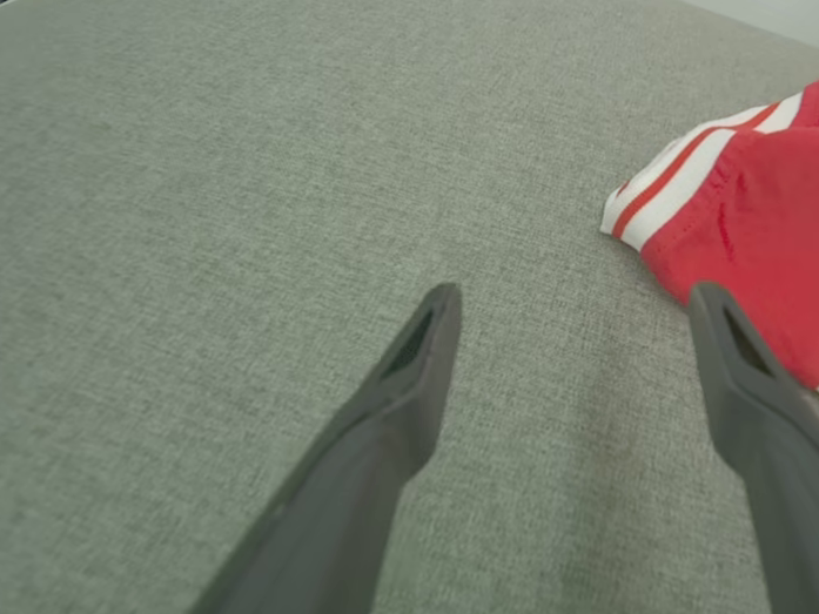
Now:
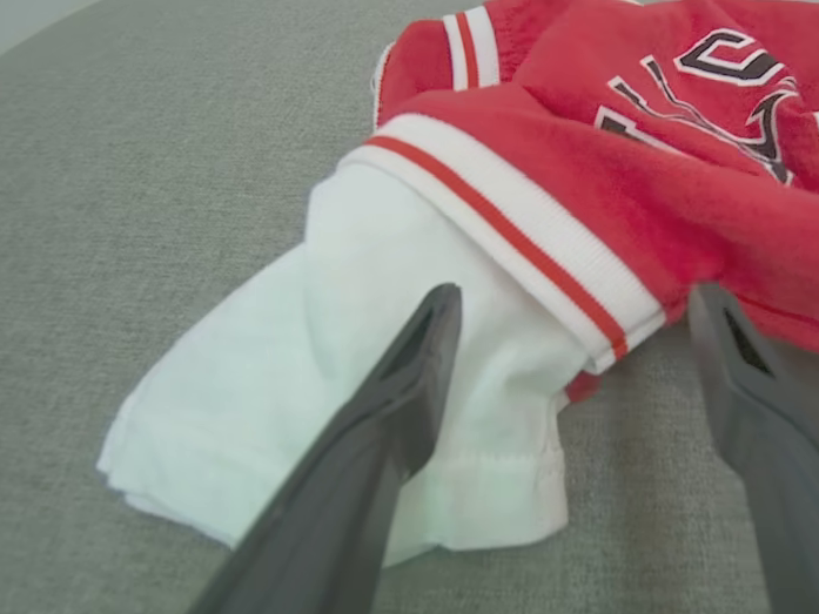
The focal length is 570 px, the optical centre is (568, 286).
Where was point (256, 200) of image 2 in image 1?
[471, 163]
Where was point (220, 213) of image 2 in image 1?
[435, 167]
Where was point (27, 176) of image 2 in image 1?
[235, 74]
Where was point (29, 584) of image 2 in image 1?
[230, 514]
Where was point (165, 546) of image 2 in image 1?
hidden
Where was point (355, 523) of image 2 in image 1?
on the gripper
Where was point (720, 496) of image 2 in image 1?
out of view
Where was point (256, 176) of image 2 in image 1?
[470, 139]
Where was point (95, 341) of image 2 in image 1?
[310, 269]
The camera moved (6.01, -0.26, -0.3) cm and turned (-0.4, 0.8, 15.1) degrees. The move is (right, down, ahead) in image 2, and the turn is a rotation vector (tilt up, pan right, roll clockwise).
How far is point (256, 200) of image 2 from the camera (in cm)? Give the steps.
Match in image 1: (471, 163)
Lens distortion: small
Without the rotation = (471, 163) rotated by (0.4, -0.8, -15.1) degrees = (433, 189)
Disparity in x = 433 - 256 = 177 px
Pixels from centre = 433 - 568 = -135 px
Depth = (focal length * move right - pixels from centre * move ahead) / disparity = (570 * 6.01 - (-135) * (-0.3)) / 177 = (3425.7 - 40.5) / 177 = 3385.2 / 177 = 19.1 cm
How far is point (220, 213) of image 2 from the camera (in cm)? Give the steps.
Match in image 1: (435, 167)
Lens distortion: small
Without the rotation = (435, 167) rotated by (0.4, -0.8, -15.1) degrees = (399, 202)
Disparity in x = 399 - 220 = 179 px
Pixels from centre = 399 - 568 = -169 px
Depth = (focal length * move right - pixels from centre * move ahead) / disparity = (570 * 6.01 - (-169) * (-0.3)) / 179 = (3425.7 - 50.7) / 179 = 3375 / 179 = 18.9 cm
